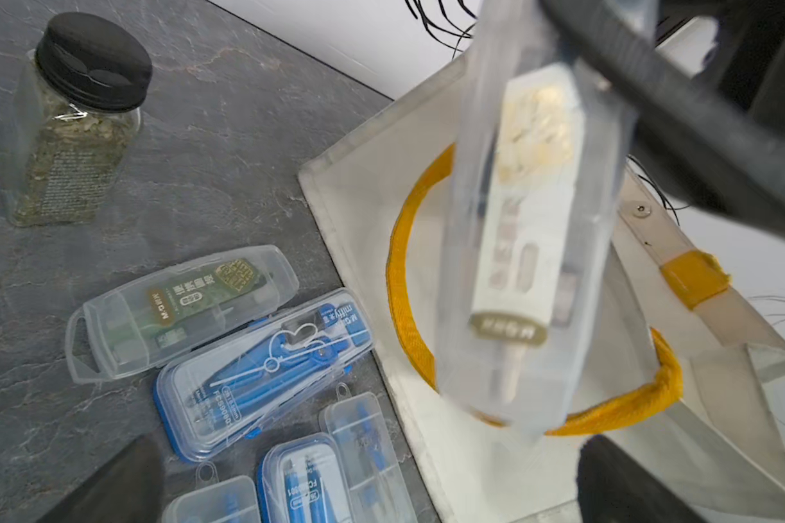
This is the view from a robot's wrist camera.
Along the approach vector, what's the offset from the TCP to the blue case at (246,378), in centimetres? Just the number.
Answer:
11.6
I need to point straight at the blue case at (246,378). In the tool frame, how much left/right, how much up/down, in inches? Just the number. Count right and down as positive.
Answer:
[-2.9, 4.2]
